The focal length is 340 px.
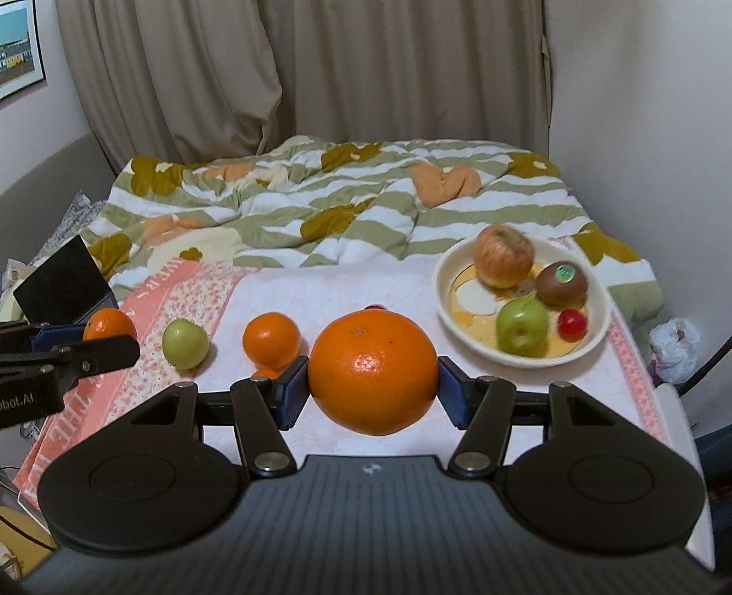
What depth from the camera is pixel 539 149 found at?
1264 millimetres

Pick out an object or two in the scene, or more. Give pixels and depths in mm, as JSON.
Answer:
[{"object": "kiwi", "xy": [562, 283], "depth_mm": 319}, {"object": "pale green apple", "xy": [185, 343], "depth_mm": 316}, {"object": "little red fruit", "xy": [572, 321], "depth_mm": 298}, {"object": "pink-and-white cloth", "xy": [366, 289], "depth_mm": 406}, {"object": "russet apple", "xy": [503, 256], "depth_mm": 333}, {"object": "cream bowl", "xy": [595, 339], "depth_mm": 268}]

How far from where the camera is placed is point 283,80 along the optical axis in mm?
1210

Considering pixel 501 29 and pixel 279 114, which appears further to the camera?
pixel 279 114

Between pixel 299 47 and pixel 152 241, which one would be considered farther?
pixel 299 47

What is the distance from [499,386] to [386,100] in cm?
145.6

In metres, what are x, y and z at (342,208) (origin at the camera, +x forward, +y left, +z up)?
(0.919, 0.077, 0.200)

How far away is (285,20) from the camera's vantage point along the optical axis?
1043 mm

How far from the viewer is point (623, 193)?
2.557ft

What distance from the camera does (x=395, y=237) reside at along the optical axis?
0.768 m

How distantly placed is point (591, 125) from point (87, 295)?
1.650 meters

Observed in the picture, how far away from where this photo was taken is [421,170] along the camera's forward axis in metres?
0.952

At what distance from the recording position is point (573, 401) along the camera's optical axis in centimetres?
7.7

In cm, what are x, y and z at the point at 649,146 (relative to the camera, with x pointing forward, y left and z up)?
(61.2, -72.4, 35.0)

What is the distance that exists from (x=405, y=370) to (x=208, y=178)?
1163mm

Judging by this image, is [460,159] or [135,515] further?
[460,159]

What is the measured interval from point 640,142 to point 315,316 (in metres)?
0.927

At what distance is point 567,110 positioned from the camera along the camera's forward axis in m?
1.007
